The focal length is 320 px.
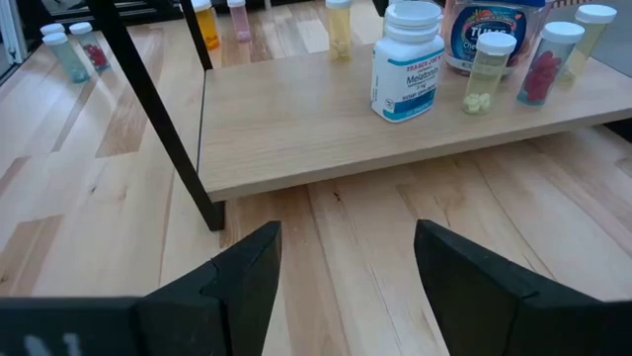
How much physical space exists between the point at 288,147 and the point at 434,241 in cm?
18.7

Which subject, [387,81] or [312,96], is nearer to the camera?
[387,81]

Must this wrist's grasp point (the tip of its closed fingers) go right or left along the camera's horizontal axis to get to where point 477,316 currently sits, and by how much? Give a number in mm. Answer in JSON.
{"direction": "right", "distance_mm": 23}

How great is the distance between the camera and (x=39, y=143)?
361 mm

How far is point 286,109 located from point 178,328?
0.270 metres

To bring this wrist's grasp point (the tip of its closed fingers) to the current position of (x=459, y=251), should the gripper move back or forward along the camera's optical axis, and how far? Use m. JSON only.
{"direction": "back", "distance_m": 0.029}

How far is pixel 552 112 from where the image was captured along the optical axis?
0.276m

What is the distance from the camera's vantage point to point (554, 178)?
283 millimetres

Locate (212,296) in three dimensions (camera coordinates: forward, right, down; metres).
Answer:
(0.060, -0.021, 0.022)

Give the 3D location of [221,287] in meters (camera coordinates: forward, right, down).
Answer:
(0.064, -0.020, 0.021)

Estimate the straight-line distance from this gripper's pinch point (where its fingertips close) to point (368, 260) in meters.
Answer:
0.137

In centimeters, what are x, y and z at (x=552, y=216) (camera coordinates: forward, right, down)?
(25.6, 18.2, 2.9)

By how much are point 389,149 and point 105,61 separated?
474 millimetres

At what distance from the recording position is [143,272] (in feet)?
0.789

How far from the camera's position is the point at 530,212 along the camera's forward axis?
260mm

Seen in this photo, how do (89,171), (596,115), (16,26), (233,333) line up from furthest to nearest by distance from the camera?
(16,26)
(89,171)
(596,115)
(233,333)

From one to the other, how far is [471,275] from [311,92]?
0.274 m

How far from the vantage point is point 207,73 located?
35.9 centimetres

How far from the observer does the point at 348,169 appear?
249mm

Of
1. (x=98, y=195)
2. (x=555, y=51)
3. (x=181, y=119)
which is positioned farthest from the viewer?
(x=181, y=119)

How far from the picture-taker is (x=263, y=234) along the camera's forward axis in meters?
0.094

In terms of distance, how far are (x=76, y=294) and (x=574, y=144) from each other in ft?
1.464

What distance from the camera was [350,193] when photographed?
0.285 meters

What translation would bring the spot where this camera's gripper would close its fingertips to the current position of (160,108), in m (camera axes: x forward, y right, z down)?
(0.073, -0.103, -0.059)

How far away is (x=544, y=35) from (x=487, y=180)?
12.2 centimetres

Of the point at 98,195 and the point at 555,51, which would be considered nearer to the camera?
the point at 555,51

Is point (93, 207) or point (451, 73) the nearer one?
point (93, 207)
